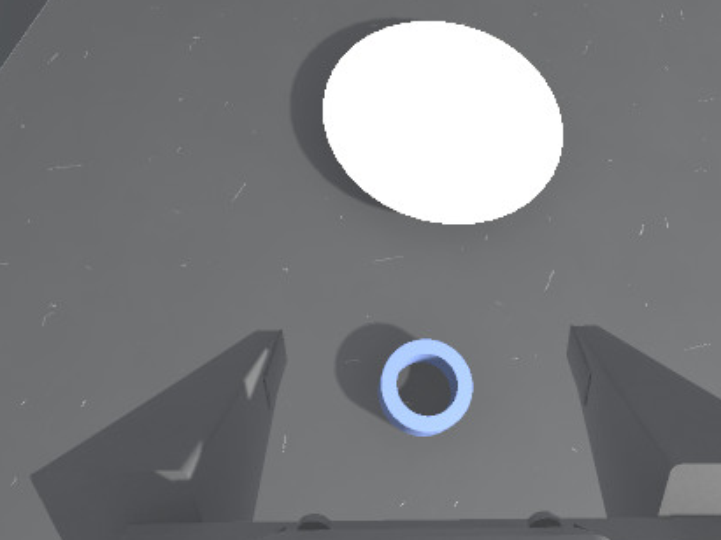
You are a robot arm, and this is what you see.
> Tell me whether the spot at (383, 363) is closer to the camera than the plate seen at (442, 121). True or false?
true
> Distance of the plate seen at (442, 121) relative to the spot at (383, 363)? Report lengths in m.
About 0.165 m, straight-line.
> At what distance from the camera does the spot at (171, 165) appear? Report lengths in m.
I'd estimate 0.362 m.
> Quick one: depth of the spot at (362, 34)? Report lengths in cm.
The camera is 41.0 cm from the spot at (362, 34).
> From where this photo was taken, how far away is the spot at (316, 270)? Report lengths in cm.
Somewhere near 34.2 cm.
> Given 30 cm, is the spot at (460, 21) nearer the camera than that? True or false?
false
